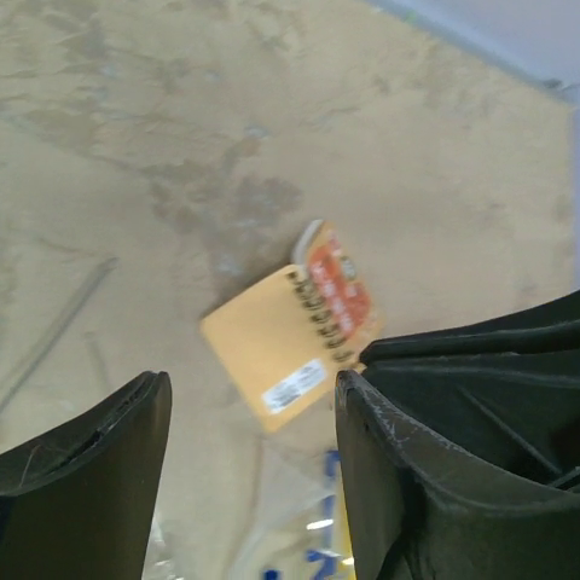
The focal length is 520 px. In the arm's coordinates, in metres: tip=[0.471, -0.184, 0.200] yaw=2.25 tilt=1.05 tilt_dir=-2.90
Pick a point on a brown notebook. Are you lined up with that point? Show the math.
Brown notebook: at (290, 331)
Where the gripper would land if lowered vertically: (68, 355)
Offset right in the picture ≈ 0.148 m
Offset up in the picture ≈ 0.014 m
Picture right, in the arm's axes = (cos(yaw), sin(yaw)) = (cos(2.25), sin(2.25)) = (-0.628, 0.778)
Picture up, in the arm's axes = (-sin(yaw), cos(yaw)) = (-0.778, -0.628)
Move = offset right × picture right + offset up × picture up = 0.148 × (-0.628, 0.778) + 0.014 × (-0.778, -0.628) = (-0.104, 0.106) m
Target = tip + move = (0.471, -0.184) + (-0.104, 0.106) = (0.367, -0.078) m
Length of the move = √((-0.104)² + 0.106²) = 0.148 m
Lined up (within 0.02 m)? 0.148 ≥ 0.02, so no
